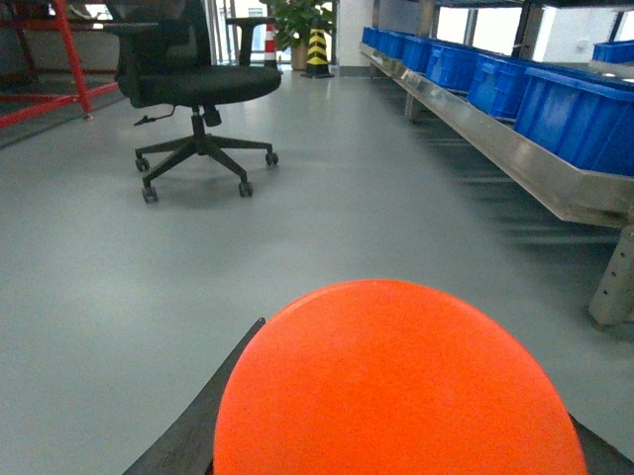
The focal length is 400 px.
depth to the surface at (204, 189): 165 centimeters
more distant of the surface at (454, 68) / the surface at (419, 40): The surface at (419, 40)
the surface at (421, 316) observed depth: 8 centimeters
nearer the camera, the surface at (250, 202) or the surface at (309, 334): The surface at (309, 334)
